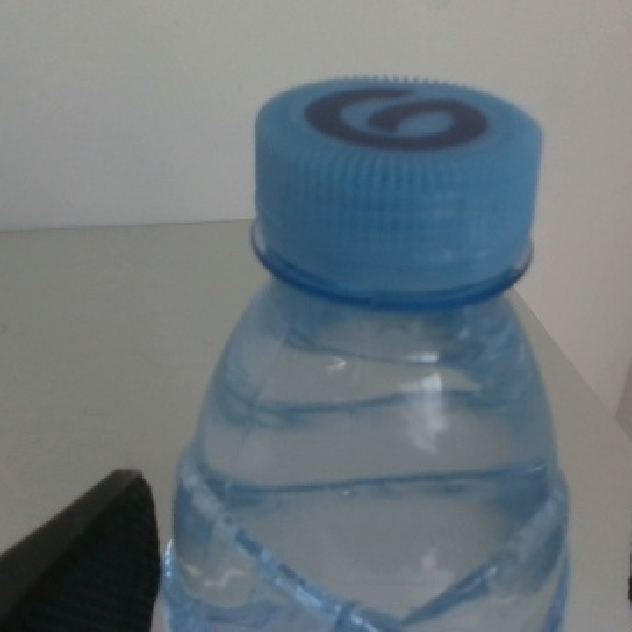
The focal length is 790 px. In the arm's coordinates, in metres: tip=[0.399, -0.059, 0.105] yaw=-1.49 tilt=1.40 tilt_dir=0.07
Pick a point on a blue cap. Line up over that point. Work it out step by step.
Blue cap: at (394, 176)
Where the gripper would land: below the picture
Gap right in the picture: about 0.013 m
Gap up in the picture: about 0.293 m
Picture right, in the arm's axes = (cos(yaw), sin(yaw)) = (cos(-1.49), sin(-1.49)) = (0.081, -0.997)
Picture up, in the arm's axes = (-sin(yaw), cos(yaw)) = (0.997, 0.081)
Move = gap right * picture right + gap up * picture up = 0.013 * (0.081, -0.997) + 0.293 * (0.997, 0.081) = (0.293, 0.011) m
New position = tip + move = (0.399, -0.059) + (0.293, 0.011) = (0.692, -0.048) m
Length of the move = sqrt(0.293^2 + 0.011^2) = 0.293 m
Lined up before the move (within 0.02 m)? 0.293 >= 0.02, so no
